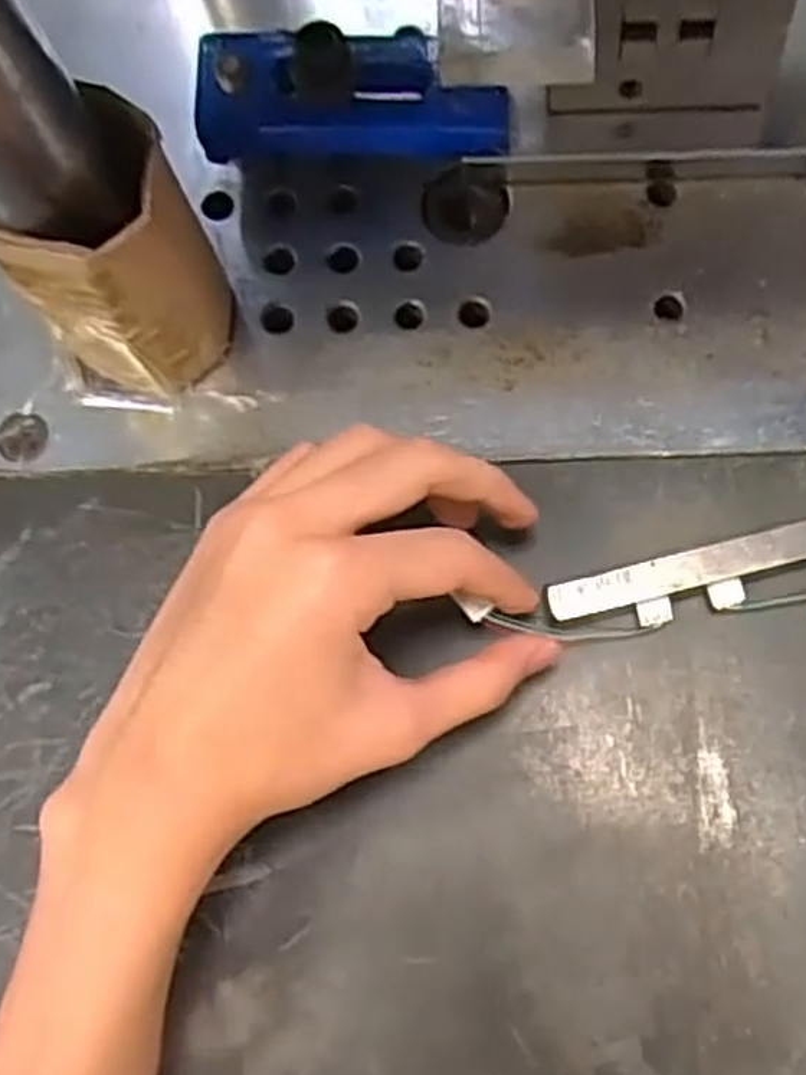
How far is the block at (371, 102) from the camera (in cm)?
35.8
